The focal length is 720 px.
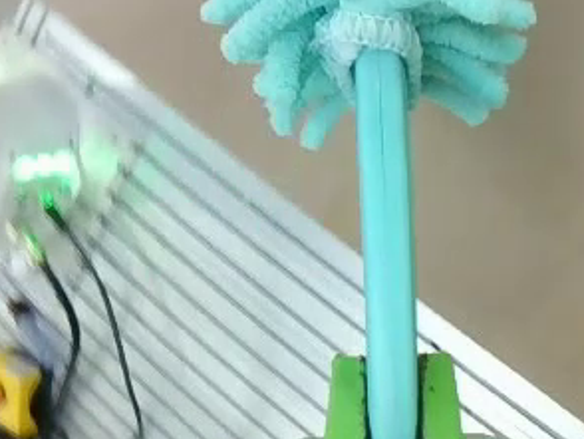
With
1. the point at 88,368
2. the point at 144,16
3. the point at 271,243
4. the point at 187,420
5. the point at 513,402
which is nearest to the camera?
the point at 144,16

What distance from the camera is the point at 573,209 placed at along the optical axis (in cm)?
40.7

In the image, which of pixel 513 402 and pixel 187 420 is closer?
pixel 513 402

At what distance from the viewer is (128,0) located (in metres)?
0.538

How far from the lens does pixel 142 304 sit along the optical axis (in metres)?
0.737

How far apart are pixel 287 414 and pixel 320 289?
132mm

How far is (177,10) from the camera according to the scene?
51.8 centimetres

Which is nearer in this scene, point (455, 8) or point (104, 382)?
point (455, 8)

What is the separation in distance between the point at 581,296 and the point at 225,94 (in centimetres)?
27.9

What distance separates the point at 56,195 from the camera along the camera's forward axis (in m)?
0.724

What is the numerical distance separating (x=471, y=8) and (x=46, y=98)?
0.675 m

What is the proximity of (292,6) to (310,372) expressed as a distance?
560mm

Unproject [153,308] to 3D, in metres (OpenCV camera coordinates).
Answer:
(-0.143, 0.093, 0.730)

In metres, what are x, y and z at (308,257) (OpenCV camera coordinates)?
(0.015, 0.034, 0.644)

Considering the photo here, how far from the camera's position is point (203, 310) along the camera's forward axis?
703 mm

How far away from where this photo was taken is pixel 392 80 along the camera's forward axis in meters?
0.121

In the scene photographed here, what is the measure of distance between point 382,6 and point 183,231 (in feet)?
1.955

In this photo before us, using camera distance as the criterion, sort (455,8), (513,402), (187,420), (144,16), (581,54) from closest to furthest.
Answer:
1. (455,8)
2. (581,54)
3. (144,16)
4. (513,402)
5. (187,420)

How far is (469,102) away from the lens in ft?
0.480

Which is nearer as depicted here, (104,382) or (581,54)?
(581,54)

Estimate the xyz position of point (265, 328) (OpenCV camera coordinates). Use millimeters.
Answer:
(-26, 103, 673)

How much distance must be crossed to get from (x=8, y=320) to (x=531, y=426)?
0.605 metres

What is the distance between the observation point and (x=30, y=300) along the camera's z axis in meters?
0.798
